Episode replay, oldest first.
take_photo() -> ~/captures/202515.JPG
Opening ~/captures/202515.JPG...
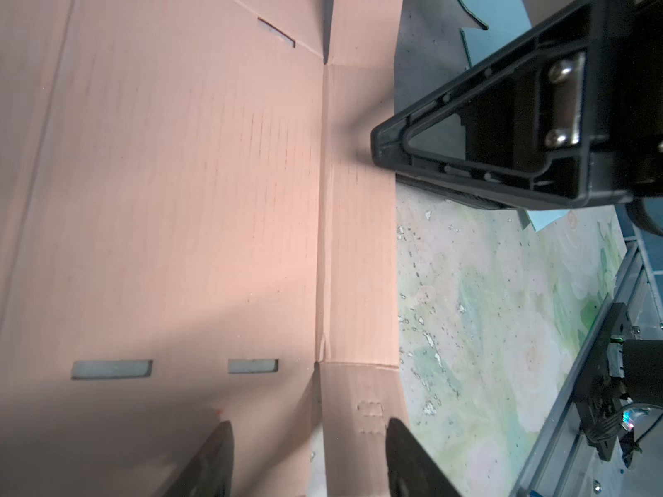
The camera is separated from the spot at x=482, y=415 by 187 mm.
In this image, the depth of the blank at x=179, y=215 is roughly 98 mm.
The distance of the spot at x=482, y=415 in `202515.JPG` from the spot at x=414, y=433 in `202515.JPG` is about 69 mm.
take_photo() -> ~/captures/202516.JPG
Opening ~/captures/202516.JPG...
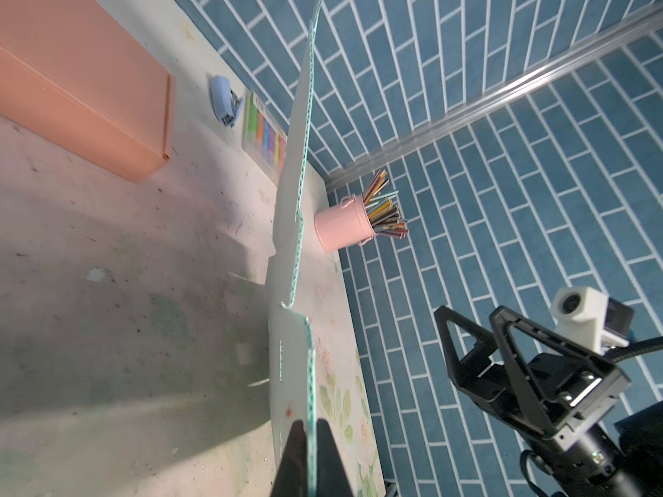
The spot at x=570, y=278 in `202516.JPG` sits 589 mm from the camera.
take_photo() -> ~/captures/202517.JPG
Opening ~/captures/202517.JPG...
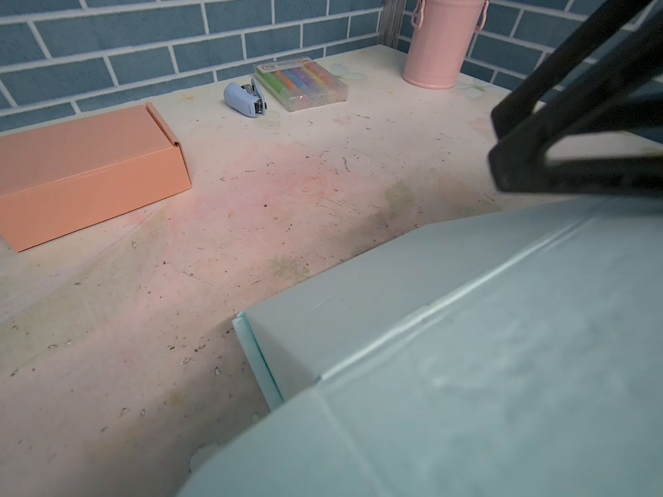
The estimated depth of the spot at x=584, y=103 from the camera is 85 mm.
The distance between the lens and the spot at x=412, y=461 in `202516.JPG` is 595 mm.
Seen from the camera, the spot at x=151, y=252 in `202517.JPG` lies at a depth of 223 mm.
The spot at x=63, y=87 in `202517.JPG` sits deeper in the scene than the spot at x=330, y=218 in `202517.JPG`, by 105 mm.
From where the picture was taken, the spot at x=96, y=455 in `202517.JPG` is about 130 mm away.
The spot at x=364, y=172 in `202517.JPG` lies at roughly 328 mm from the camera.
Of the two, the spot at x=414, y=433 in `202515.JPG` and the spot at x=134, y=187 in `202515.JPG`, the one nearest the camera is the spot at x=134, y=187 in `202515.JPG`.
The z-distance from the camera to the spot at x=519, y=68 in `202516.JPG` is 706 mm.
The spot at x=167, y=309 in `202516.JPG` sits 230 mm from the camera.
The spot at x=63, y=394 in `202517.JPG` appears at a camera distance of 146 mm.
